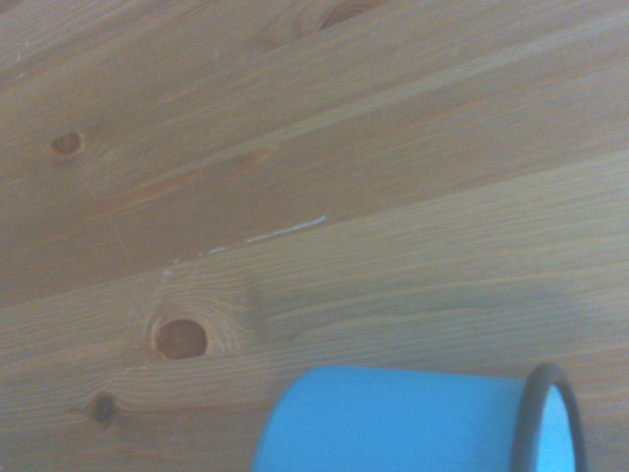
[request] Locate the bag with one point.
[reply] I can't see the bag here.
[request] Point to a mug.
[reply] [413, 420]
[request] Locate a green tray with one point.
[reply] I don't see a green tray.
